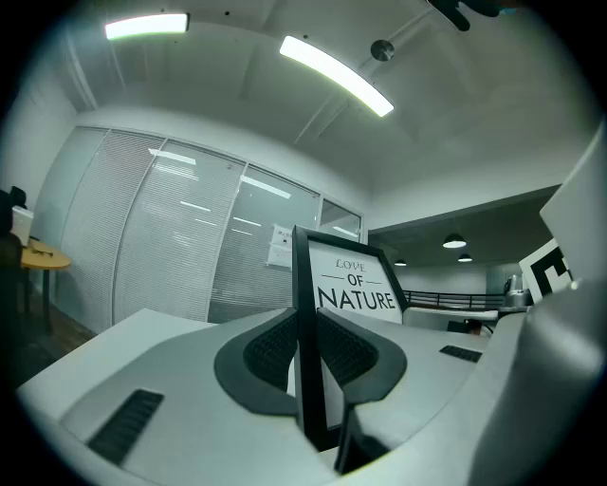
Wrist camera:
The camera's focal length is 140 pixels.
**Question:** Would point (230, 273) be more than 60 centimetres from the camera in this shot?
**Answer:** yes

